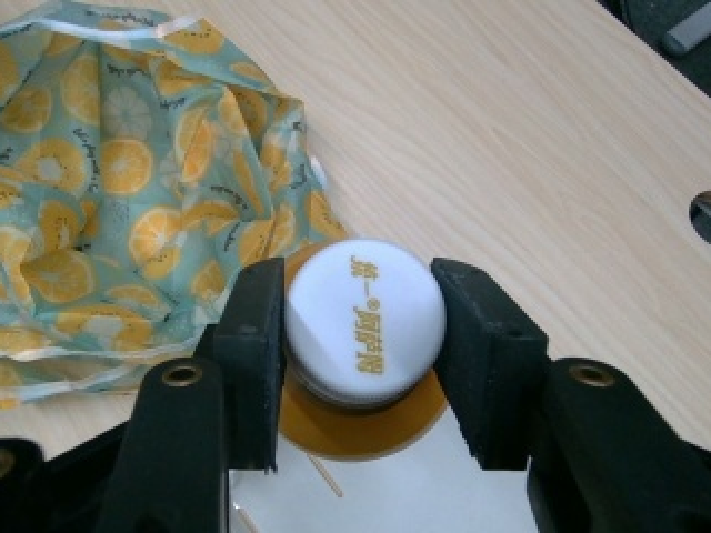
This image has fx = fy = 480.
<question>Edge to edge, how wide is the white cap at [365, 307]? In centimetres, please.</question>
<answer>About 3.0 centimetres, judging by the image.</answer>
